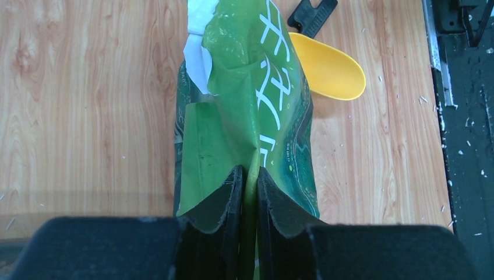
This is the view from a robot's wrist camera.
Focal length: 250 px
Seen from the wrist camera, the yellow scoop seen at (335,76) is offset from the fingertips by 0.099 metres to the right.
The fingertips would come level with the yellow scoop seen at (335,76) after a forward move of 0.164 metres.
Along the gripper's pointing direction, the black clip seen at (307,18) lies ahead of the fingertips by 0.262 metres.
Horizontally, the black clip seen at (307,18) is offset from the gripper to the right.
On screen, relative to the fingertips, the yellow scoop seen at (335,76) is higher.
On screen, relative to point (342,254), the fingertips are higher.
